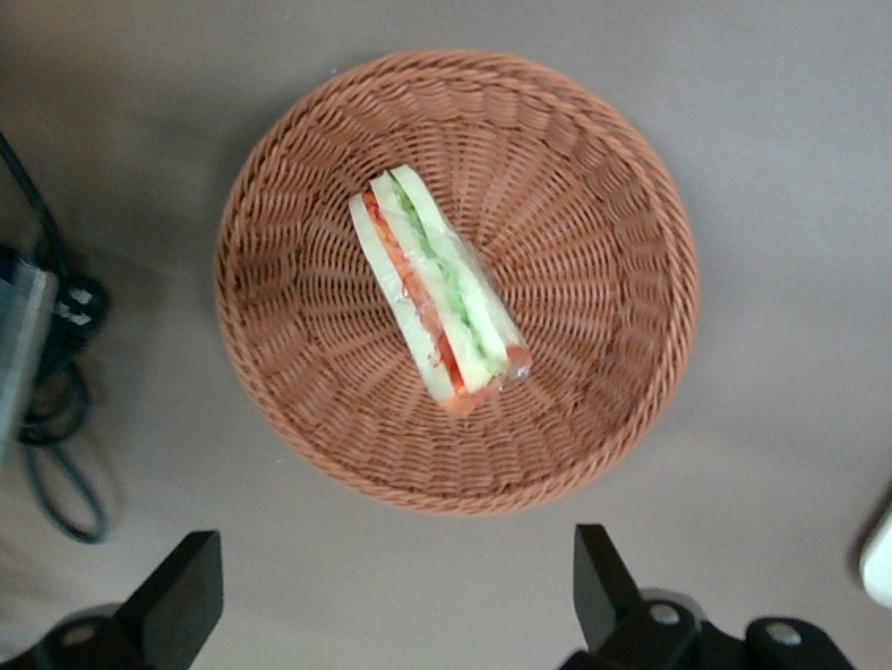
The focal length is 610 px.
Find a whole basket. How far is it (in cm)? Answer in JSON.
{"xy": [608, 386], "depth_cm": 40.8}
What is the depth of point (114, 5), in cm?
38.2
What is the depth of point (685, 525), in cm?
47.2
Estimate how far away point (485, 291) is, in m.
0.33
